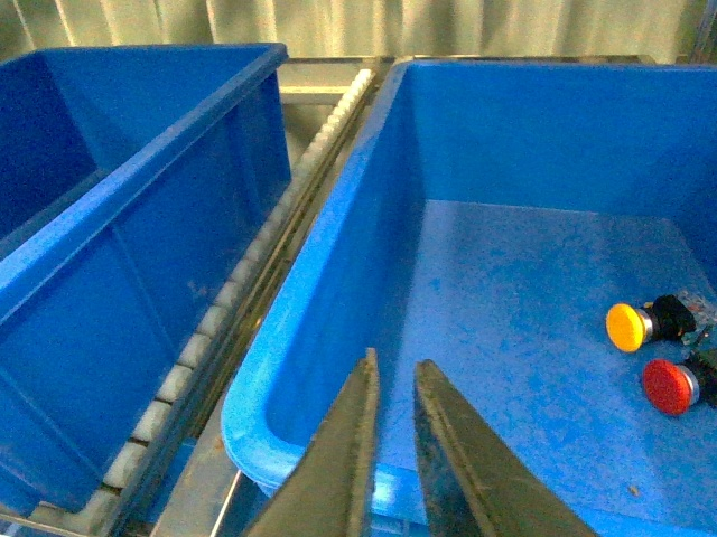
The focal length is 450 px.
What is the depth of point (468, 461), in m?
0.068
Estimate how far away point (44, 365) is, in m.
0.255
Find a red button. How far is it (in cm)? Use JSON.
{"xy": [669, 386], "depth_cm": 31.4}
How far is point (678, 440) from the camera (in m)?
0.307
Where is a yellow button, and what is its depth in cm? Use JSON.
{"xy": [627, 327], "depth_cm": 35.8}
